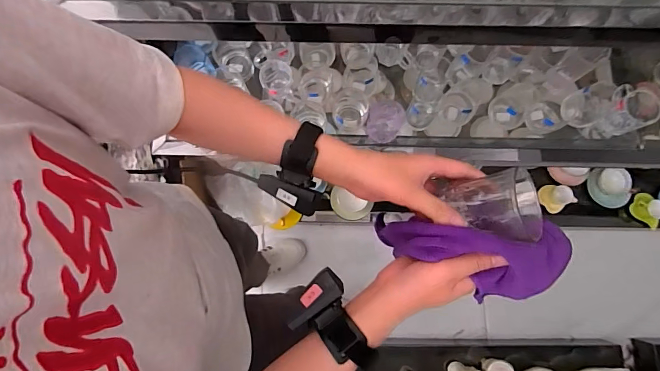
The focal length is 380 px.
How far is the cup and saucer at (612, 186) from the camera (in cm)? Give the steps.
Edge pixels: (586, 186), (632, 185)
Actual span ≈ 16.5 cm
Span in pixels = √((632 − 586)² + (186 − 185)²) = 46 px
Depth = focal length × actual span ÷ span in pixels = 380 × 16.5 ÷ 46 = 136.3 cm
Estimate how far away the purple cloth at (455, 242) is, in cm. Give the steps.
Edge pixels: (378, 238), (572, 245)
Actual span ≈ 19.0 cm
Span in pixels = √((572 − 378)² + (245 − 238)²) = 194 px
Depth = focal length × actual span ÷ span in pixels = 380 × 19.0 ÷ 194 = 37.2 cm
